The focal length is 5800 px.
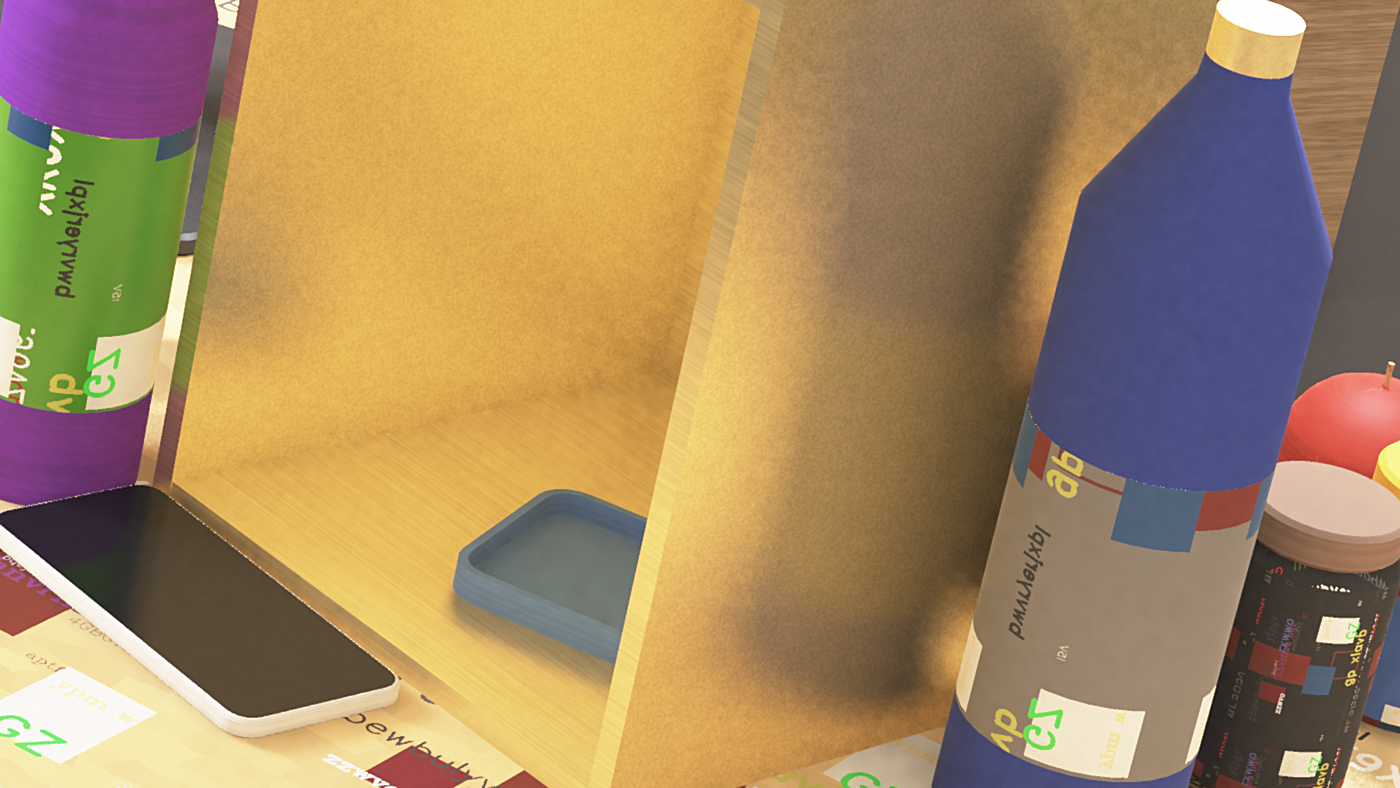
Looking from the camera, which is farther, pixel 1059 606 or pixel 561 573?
pixel 561 573

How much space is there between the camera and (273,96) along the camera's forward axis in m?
2.073

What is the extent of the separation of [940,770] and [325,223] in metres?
0.305

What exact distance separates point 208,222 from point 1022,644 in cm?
33.7

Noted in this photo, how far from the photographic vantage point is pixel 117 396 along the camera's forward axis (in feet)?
6.898

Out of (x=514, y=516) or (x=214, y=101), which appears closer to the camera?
(x=514, y=516)

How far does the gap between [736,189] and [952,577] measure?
234mm

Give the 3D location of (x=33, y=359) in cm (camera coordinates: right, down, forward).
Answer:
(-23.9, -1.2, 208.5)

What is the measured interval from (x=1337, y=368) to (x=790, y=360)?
82.87 inches

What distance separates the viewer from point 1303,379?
13.048ft

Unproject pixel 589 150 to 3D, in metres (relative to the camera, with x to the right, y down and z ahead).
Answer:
(-0.042, -0.093, 2.205)

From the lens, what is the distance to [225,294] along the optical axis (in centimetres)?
210.3

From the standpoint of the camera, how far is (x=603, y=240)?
223.5 centimetres

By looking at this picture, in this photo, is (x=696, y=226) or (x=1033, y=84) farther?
(x=696, y=226)

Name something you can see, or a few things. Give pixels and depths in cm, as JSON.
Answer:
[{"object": "phone", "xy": [196, 611], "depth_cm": 204.9}]

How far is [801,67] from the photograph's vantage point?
6.147 ft

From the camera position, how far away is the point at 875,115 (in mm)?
1911

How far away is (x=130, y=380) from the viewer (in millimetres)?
2104
